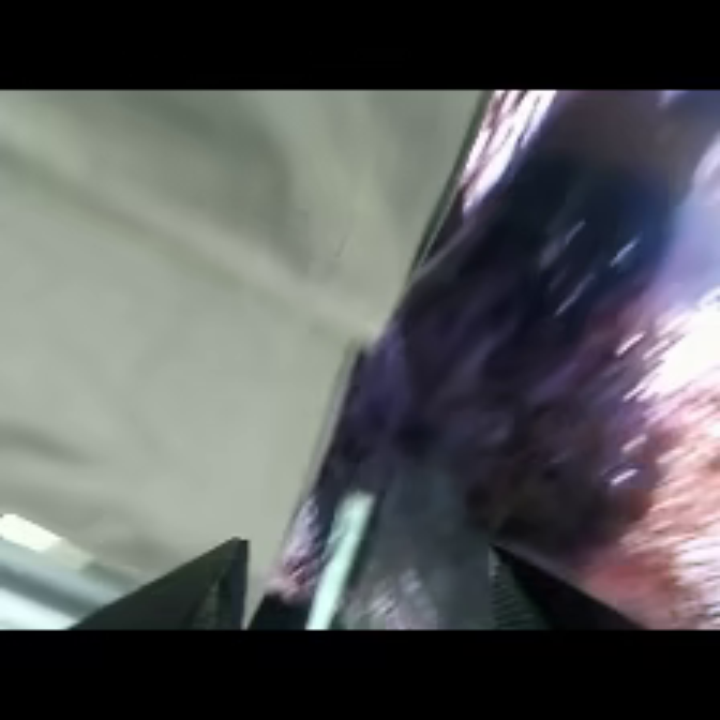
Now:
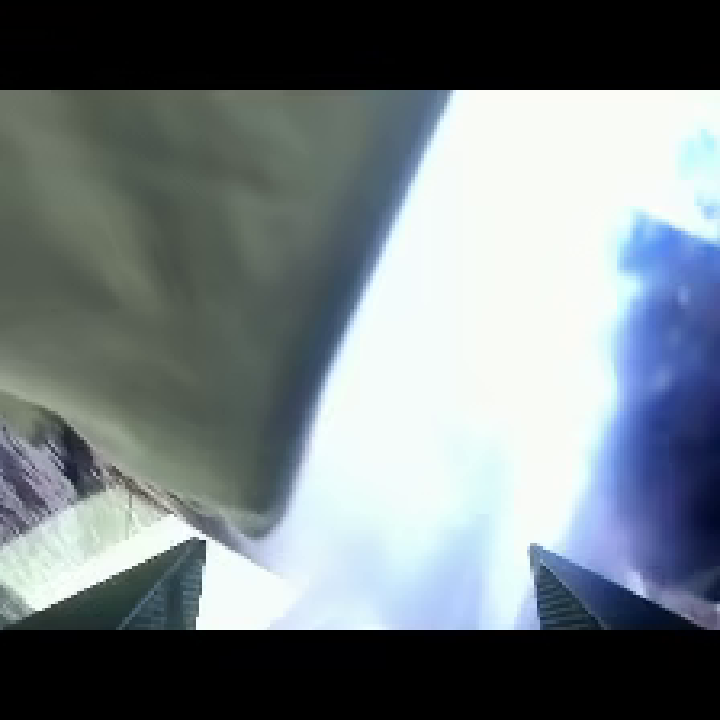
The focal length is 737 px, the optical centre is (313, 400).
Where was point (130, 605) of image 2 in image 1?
on the gripper
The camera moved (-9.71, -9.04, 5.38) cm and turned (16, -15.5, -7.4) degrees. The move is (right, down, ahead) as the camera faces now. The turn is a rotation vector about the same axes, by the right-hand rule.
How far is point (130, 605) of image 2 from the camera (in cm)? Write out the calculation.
Same point in image 1: it moves with the camera, so can't triangulate
Depth by eye ≈ 12.5 cm
